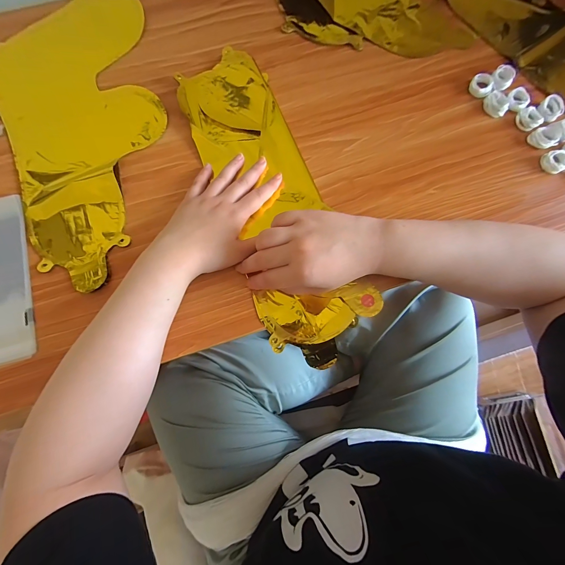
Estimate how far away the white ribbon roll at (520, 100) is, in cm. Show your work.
Endpoints: (517, 87), (517, 112)
Actual span ≈ 3.4 cm
Apparent span = 112 - 87 = 25 px
Focal length ≈ 280 px
Distance from the camera = focal length · actual span / apparent span = 280 · 3.4 / 25 = 38.1 cm
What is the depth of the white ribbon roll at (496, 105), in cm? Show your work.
Endpoints: (495, 90), (495, 118)
Actual span ≈ 3.8 cm
Apparent span = 118 - 90 = 28 px
Distance from the camera = focal length · actual span / apparent span = 280 · 3.8 / 28 = 38.0 cm
